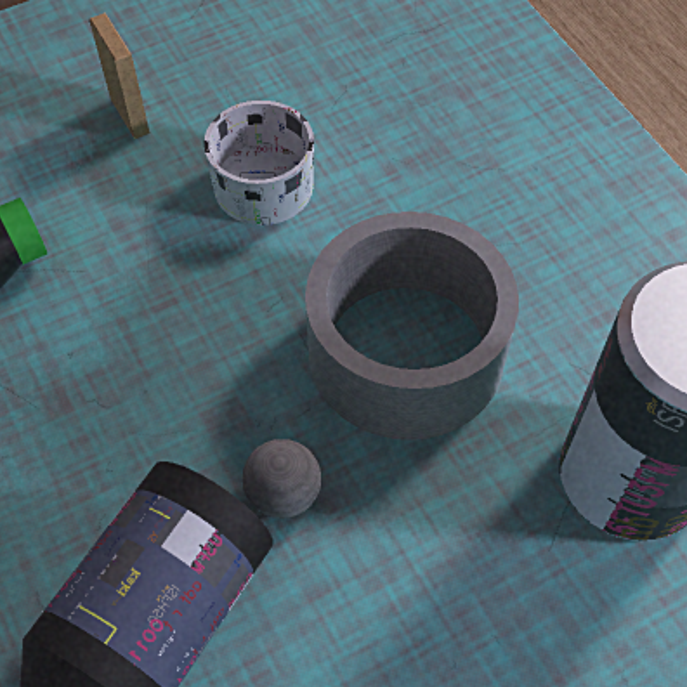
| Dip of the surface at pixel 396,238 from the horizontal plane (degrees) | 89 |
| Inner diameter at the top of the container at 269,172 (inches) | 2.0 |
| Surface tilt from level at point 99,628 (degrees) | 4 |
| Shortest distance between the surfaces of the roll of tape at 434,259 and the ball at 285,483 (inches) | 1.2 |
